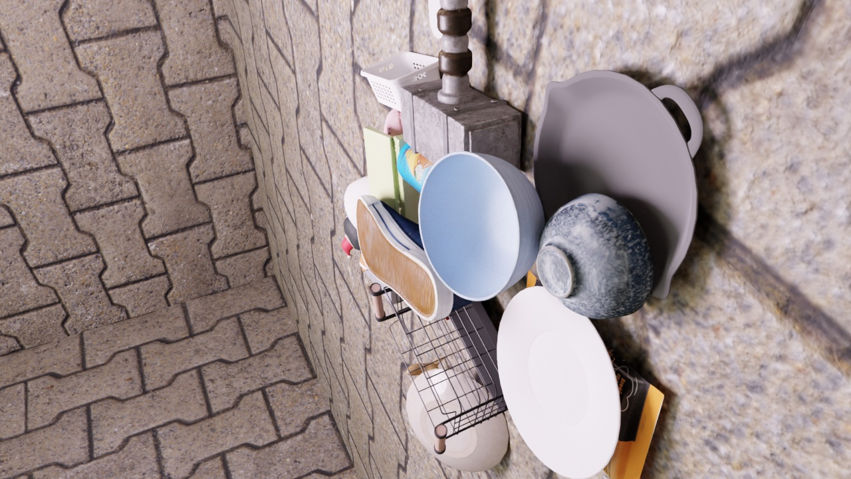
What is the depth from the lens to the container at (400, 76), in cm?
85.2
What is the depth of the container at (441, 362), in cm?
89.3
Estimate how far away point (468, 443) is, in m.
0.980
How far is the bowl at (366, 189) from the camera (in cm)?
105.7
